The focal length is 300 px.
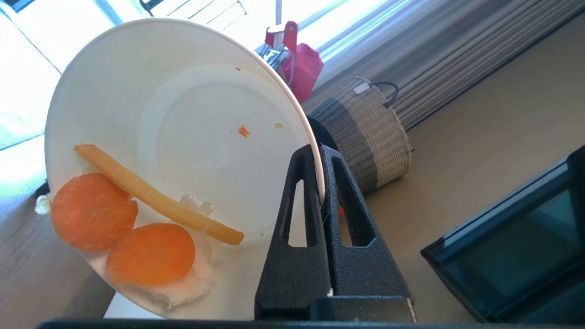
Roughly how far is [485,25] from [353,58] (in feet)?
1.748

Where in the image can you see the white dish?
(182, 114)

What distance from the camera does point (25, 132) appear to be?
1.052m

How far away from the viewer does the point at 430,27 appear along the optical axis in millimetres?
1161

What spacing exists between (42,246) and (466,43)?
5.326 ft

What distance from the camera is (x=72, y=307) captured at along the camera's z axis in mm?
826

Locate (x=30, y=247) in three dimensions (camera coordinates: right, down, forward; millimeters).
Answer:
(-738, 231, 823)

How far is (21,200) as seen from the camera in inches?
34.91

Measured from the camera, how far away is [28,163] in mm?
990

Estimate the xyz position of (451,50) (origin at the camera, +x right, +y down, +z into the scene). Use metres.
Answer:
(0.630, -0.456, 1.164)

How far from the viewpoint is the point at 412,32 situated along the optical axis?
116.9 cm

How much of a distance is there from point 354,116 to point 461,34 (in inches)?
25.92

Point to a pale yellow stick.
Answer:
(155, 199)

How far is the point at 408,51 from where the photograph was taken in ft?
3.835

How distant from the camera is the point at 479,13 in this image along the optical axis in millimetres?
1150

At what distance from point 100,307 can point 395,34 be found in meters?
1.413
